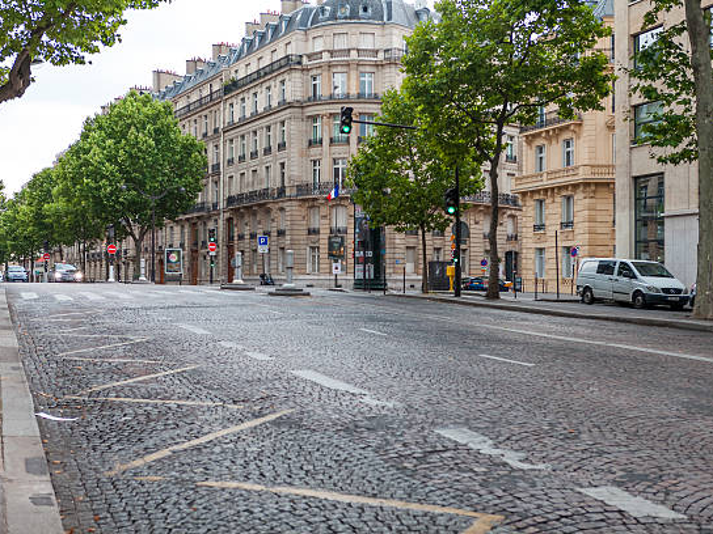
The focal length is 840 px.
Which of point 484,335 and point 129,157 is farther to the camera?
point 129,157

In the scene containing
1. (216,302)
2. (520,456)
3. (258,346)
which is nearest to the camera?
(520,456)

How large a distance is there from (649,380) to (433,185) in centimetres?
3207

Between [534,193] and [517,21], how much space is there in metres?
21.2

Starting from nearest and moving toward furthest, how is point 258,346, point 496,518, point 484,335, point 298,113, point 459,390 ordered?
point 496,518
point 459,390
point 258,346
point 484,335
point 298,113

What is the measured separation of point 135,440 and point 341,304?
18128mm

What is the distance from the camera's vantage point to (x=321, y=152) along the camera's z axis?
62.2 meters

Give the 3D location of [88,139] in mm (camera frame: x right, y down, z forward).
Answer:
(-20855, -9943, 64931)

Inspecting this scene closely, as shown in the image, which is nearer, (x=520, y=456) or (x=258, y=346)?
(x=520, y=456)

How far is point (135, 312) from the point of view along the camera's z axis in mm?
18222

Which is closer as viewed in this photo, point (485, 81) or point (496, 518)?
point (496, 518)

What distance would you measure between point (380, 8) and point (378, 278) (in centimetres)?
2665

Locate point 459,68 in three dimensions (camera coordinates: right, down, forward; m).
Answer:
(3.43, -6.62, 27.97)

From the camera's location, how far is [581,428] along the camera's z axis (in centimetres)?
568

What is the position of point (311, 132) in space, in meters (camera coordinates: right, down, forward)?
(-3.40, -10.09, 62.90)

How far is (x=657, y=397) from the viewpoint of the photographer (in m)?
7.14

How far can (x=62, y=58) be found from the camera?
22885 mm

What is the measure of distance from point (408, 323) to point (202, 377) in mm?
7984

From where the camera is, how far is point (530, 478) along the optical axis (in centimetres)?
438

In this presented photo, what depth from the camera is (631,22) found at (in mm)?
34394

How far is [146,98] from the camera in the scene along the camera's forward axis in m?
64.6

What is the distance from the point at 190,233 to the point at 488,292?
2103 inches

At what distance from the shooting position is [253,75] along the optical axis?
67.9 metres
